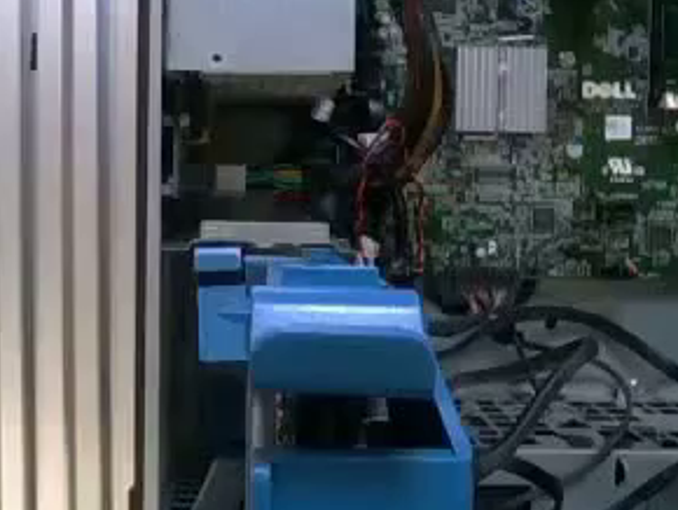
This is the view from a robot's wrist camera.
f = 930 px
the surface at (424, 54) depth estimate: 38.6 centimetres
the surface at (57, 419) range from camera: 46.5 centimetres
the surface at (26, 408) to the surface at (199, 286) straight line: 19.4 centimetres
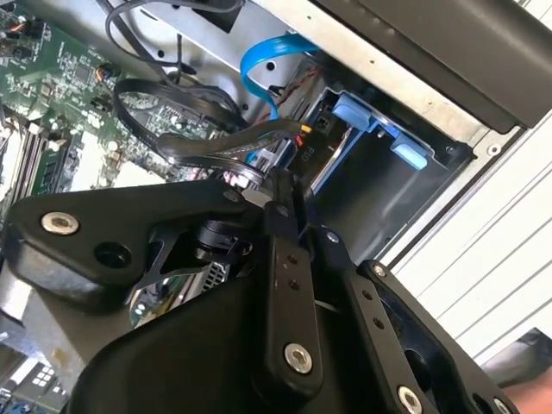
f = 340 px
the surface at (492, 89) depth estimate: 12.8 centimetres
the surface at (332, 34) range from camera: 12.5 centimetres
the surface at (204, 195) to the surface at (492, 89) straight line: 11.4 centimetres
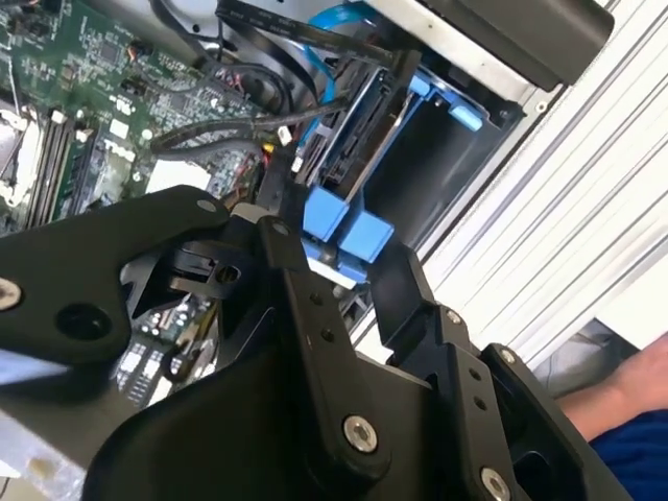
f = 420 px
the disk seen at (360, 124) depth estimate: 20.9 centimetres
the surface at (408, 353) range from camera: 12.8 centimetres
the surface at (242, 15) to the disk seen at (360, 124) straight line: 7.3 centimetres
